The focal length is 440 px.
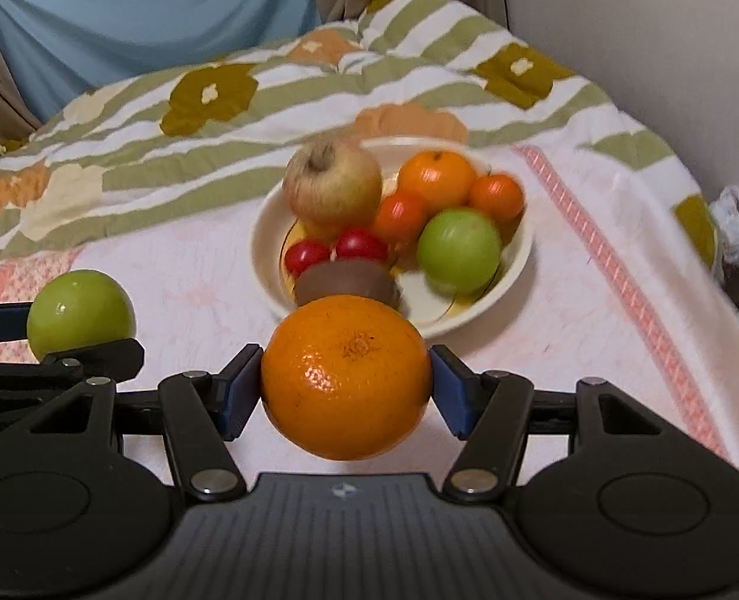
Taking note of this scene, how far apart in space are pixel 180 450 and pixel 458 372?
0.240 ft

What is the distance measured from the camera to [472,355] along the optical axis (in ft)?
0.86

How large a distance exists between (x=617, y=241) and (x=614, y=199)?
0.140ft

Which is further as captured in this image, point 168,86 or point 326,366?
point 168,86

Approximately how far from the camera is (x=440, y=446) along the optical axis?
0.758 ft

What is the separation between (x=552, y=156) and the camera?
361mm

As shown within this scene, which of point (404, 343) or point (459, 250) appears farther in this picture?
point (459, 250)

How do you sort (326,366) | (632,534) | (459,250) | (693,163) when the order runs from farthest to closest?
(693,163) → (459,250) → (326,366) → (632,534)

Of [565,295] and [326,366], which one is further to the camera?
[565,295]

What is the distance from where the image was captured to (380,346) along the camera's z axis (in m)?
0.12

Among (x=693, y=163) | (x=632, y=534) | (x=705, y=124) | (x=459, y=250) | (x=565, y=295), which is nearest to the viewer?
(x=632, y=534)

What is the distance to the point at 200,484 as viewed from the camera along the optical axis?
5.9 cm

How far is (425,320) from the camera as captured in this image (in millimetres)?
277

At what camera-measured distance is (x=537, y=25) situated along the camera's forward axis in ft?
3.57

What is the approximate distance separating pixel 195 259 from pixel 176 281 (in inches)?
1.00

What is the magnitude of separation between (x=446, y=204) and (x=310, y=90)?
0.63 meters

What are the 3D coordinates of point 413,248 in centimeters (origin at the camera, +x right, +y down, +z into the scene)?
(2.9, -3.4, 28.9)

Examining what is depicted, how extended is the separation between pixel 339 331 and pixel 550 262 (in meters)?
0.22

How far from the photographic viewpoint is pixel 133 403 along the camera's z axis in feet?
0.28

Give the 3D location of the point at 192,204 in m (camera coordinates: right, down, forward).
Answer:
(-0.302, -0.159, 0.701)

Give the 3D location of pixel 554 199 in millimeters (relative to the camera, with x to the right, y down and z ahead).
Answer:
(153, -79, 334)

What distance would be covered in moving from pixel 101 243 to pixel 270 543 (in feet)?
1.43

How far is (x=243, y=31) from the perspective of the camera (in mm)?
1256
